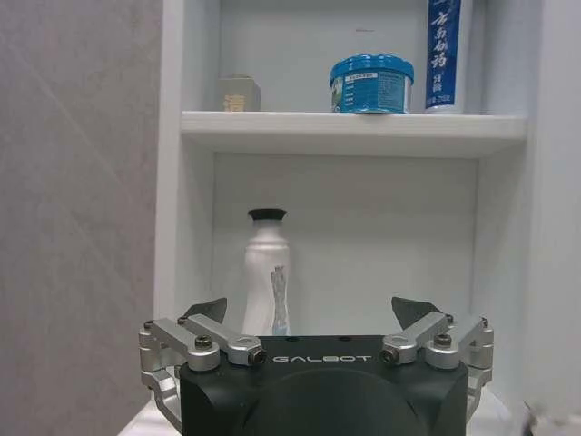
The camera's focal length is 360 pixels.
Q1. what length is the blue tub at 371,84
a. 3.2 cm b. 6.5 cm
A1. b. 6.5 cm

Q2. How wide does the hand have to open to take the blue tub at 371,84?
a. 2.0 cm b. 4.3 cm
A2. b. 4.3 cm

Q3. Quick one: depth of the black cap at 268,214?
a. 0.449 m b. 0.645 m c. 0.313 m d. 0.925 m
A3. c. 0.313 m

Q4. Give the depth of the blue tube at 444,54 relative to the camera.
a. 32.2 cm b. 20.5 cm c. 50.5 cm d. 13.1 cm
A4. a. 32.2 cm

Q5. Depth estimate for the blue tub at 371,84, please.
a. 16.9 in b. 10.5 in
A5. b. 10.5 in

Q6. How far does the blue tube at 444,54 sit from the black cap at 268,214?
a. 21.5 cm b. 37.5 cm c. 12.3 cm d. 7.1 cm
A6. a. 21.5 cm

